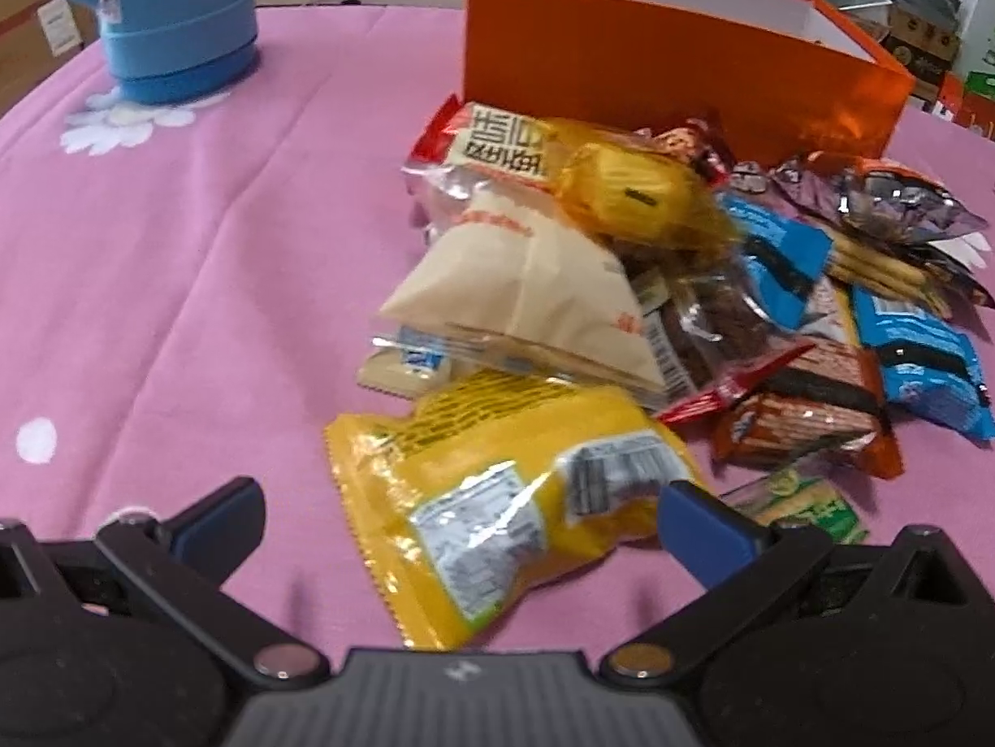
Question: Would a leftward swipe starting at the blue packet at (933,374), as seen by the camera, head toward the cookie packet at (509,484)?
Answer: yes

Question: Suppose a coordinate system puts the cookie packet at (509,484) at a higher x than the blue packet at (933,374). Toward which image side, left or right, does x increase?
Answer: left

